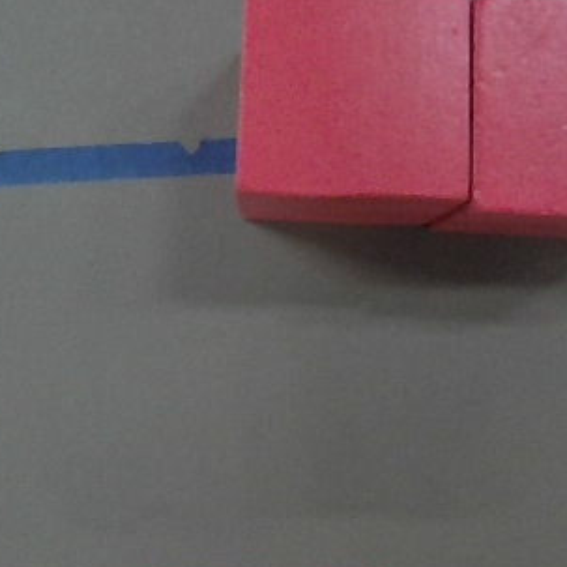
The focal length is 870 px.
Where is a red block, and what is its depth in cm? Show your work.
Location: (354, 66)
Edges: (242, 101), (468, 101)
Size in pixels = 468 − 242 = 226 px
Real size ≈ 4.7 cm
Depth = focal length × real size ÷ size in pixels = 870 × 4.7 ÷ 226 = 18.1 cm
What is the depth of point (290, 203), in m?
0.191
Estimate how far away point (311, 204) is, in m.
0.193
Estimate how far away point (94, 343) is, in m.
0.230
